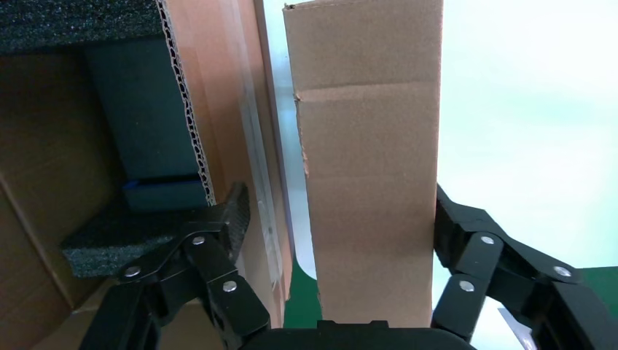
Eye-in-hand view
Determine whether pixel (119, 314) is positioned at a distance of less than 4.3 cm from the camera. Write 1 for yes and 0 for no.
0

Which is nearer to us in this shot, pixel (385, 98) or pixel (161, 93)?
Pixel (385, 98).

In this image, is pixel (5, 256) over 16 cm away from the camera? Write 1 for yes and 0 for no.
1

